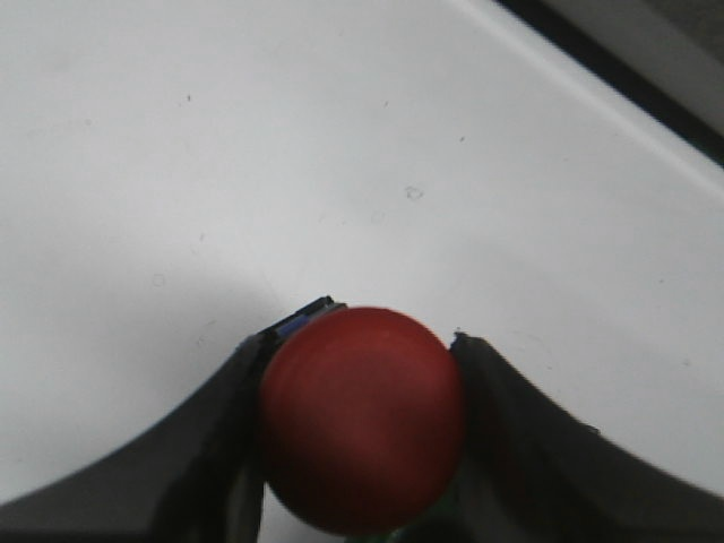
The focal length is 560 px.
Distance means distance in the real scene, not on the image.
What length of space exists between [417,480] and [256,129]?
0.200 meters

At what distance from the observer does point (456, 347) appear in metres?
0.104

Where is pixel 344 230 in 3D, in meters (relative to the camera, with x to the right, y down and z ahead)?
(-0.009, -0.009, 0.268)

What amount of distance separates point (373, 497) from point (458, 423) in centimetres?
1.9

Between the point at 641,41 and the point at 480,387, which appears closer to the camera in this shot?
the point at 480,387

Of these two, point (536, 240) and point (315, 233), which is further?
point (536, 240)

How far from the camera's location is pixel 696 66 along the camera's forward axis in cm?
28.4

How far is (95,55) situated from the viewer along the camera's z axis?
24.5 centimetres

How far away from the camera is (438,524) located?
0.608 ft

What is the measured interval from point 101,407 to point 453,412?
7.22 inches

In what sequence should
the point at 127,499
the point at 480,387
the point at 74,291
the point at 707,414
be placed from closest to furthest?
the point at 127,499, the point at 480,387, the point at 74,291, the point at 707,414

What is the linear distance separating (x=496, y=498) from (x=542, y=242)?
243 mm

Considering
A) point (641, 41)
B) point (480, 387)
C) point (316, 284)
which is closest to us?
point (480, 387)

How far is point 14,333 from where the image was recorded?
224mm

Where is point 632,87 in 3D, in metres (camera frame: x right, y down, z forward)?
(0.153, -0.091, 0.320)

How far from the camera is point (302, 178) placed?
26.5cm

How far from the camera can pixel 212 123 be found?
10.09 inches

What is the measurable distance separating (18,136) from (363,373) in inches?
8.18

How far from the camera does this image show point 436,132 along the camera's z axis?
28.7cm

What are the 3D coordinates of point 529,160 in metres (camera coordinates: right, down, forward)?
(0.090, -0.048, 0.300)

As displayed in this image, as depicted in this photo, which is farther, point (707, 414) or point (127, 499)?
point (707, 414)

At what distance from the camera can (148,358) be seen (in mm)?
237
